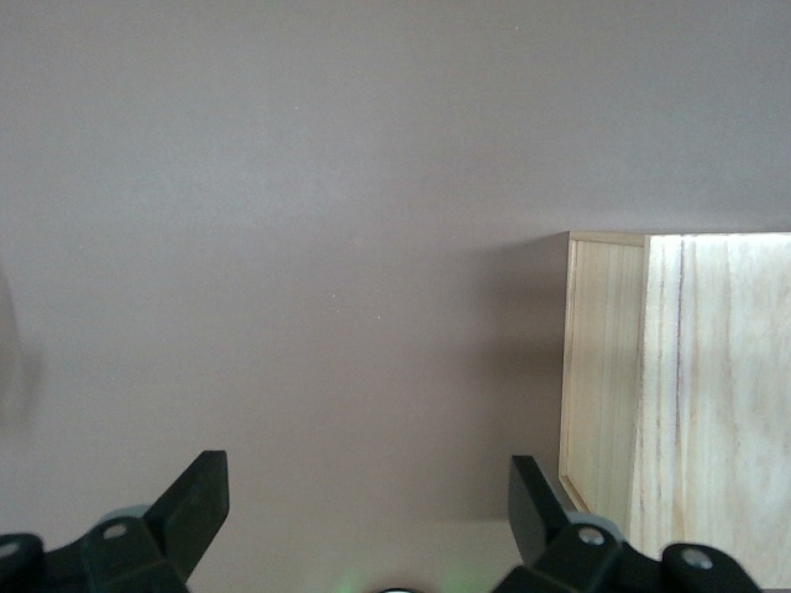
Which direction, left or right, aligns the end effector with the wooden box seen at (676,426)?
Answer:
right
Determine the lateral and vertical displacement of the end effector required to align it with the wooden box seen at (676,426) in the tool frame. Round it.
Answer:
10 inches right / 3 inches down
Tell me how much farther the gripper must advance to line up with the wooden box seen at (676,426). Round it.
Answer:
11 inches
